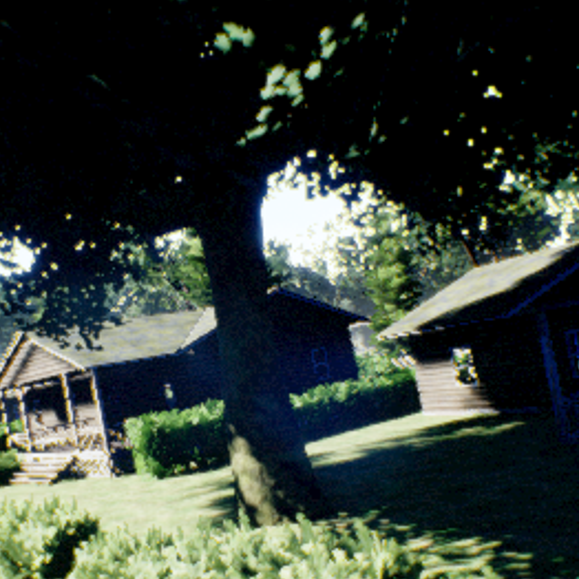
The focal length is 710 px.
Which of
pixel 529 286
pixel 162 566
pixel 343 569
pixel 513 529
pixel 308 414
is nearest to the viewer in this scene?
pixel 343 569

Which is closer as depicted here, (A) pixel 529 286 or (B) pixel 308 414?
(A) pixel 529 286

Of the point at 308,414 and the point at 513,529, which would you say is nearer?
the point at 513,529

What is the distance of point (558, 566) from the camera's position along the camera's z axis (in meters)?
10.0

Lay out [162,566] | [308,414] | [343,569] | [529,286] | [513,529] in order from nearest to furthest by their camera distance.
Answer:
[343,569] < [162,566] < [513,529] < [529,286] < [308,414]

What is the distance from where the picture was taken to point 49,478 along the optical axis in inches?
1134

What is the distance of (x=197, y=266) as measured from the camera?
4766 cm

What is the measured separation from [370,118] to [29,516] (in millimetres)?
10192

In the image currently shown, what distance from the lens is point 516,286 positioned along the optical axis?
27.5 meters

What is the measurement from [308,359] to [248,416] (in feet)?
65.3

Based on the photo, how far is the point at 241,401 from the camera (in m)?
15.4

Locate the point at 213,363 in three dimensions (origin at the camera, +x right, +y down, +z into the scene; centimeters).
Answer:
(-350, 344, 3103)

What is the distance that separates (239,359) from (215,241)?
8.76 feet

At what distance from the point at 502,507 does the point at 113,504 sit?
1191cm

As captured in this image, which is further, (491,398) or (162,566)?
(491,398)

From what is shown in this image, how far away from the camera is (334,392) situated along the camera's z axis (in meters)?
30.5

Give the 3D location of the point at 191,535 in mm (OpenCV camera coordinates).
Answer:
(-2208, 5525, 15056)

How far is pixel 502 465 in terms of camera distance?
57.6 feet

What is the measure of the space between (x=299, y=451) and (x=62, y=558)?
5.58 metres

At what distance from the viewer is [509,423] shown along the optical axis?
2424 cm

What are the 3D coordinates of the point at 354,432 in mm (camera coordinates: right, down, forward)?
(2499, 5916, 28684)

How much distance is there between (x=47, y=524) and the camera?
1240cm

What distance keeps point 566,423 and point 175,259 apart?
62728mm
